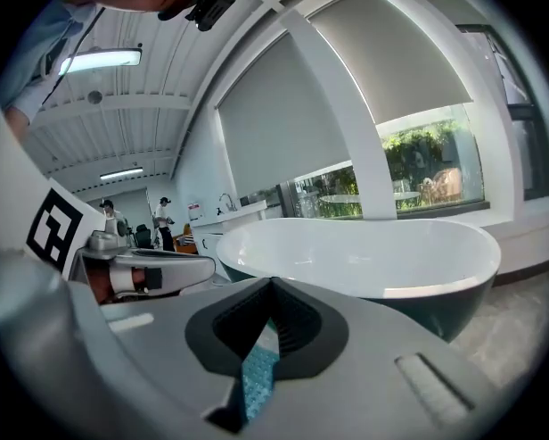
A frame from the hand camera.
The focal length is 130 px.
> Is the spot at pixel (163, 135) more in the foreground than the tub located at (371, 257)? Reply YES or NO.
NO
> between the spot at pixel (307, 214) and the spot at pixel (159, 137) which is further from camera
the spot at pixel (159, 137)
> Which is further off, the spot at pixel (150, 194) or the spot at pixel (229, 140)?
the spot at pixel (150, 194)
